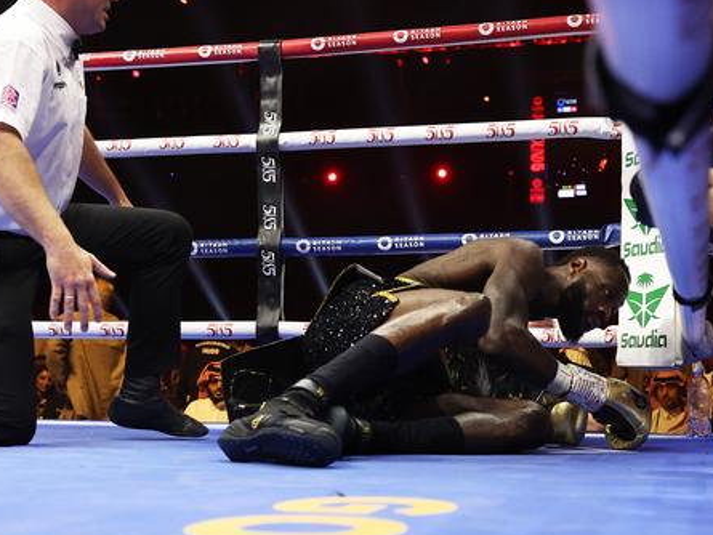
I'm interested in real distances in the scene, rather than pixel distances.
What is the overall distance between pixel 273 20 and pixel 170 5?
0.89 m

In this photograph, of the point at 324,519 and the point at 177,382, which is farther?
the point at 177,382

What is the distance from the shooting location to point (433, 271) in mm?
2273

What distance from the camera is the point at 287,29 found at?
9.31 m

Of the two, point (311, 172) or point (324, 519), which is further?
point (311, 172)

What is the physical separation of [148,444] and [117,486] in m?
0.82

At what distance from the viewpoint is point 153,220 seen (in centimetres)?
237

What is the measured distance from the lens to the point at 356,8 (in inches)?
367

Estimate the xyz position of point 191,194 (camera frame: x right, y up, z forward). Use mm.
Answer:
(-1570, 694, 10195)

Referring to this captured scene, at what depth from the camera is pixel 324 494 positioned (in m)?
1.27

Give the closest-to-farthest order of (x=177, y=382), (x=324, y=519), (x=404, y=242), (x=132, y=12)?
(x=324, y=519), (x=404, y=242), (x=177, y=382), (x=132, y=12)

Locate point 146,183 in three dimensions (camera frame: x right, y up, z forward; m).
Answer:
(-1.99, 0.80, 10.13)

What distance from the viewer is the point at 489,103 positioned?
10.0 m

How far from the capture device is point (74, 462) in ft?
5.40

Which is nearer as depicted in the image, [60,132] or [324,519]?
[324,519]

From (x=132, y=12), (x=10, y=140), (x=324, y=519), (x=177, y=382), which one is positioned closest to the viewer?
(x=324, y=519)

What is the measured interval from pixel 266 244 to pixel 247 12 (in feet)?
22.3

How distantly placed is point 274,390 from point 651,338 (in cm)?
82

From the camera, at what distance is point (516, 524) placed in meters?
1.05

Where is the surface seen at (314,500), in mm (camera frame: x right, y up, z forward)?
(-46, -257, 1191)

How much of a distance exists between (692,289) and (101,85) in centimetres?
923

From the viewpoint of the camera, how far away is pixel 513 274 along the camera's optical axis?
86.0 inches

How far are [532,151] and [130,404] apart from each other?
8189 mm
